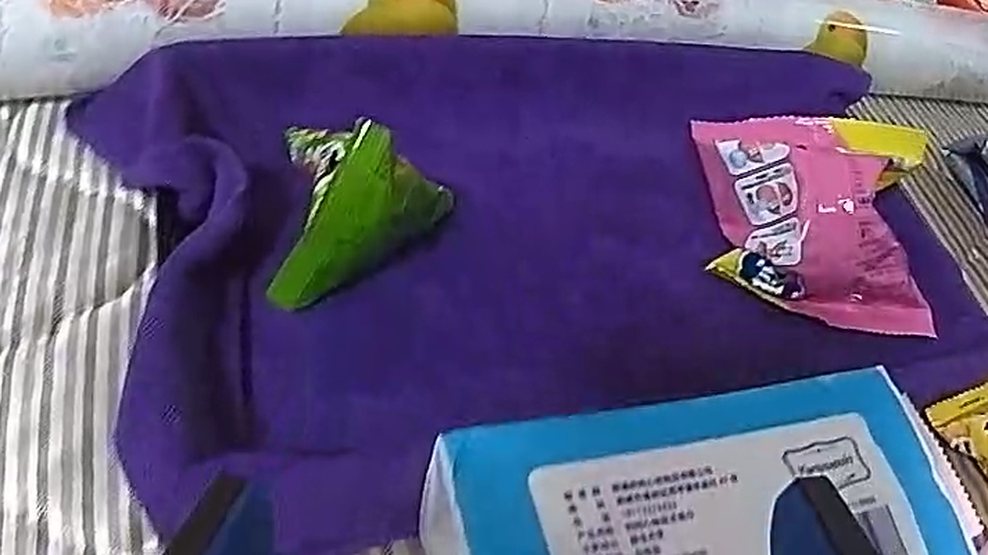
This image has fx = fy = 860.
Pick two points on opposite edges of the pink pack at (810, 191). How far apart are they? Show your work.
Actual size ≈ 8.7 cm
Edges: (807, 117), (818, 322)
Size in the image = √((818 - 807)² + (322 - 117)²) = 205 px
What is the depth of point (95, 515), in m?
0.24
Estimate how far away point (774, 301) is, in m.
0.34
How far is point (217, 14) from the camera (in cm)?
33.2
